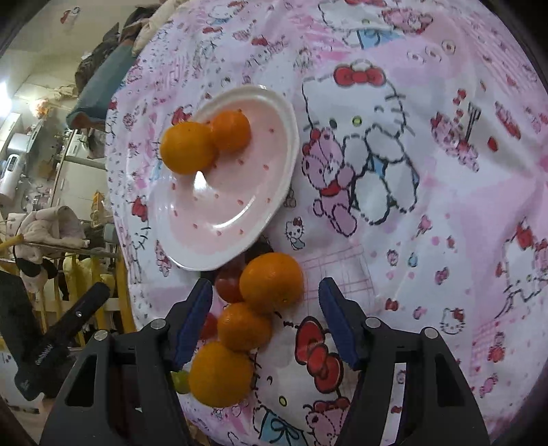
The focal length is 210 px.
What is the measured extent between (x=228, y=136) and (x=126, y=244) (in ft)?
0.855

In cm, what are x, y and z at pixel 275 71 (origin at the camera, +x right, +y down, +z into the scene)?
(1.1, -17.5, 18.9)

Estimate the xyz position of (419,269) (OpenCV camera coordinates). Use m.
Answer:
(0.087, 0.023, 0.095)

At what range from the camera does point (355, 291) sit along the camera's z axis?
0.410 feet

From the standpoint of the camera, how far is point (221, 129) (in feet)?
0.610

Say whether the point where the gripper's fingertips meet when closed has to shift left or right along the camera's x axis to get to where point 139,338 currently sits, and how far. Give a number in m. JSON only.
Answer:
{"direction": "left", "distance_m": 0.049}

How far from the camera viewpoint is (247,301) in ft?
0.473

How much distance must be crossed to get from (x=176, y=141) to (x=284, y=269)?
16.9 centimetres

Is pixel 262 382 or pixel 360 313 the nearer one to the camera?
pixel 360 313

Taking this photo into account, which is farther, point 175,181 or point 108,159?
point 108,159

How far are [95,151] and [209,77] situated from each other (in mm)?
716

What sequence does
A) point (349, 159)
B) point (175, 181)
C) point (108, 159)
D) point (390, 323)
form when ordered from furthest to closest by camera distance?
point (108, 159) → point (175, 181) → point (349, 159) → point (390, 323)

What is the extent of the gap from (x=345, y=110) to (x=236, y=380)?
0.225 metres

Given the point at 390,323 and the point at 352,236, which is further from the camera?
the point at 352,236

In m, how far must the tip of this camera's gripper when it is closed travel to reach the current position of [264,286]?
0.004

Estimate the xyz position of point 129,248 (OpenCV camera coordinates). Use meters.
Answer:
(-0.221, 0.033, 0.289)

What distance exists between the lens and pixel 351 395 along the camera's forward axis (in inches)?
3.80

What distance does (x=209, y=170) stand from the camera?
232 millimetres

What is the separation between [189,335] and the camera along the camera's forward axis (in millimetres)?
78

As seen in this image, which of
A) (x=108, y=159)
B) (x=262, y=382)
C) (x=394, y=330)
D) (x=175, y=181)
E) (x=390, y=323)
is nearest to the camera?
(x=394, y=330)

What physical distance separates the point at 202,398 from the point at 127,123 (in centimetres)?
53.0

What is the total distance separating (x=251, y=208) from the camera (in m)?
0.185

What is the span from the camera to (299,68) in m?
0.163

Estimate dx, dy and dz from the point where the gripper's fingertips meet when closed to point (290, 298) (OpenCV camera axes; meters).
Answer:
(0.016, 0.011, 0.007)

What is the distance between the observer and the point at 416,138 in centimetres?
10.7

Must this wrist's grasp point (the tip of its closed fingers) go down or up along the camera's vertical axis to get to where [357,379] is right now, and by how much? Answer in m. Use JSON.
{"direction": "down", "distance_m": 0.056}

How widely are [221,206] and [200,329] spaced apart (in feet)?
0.460
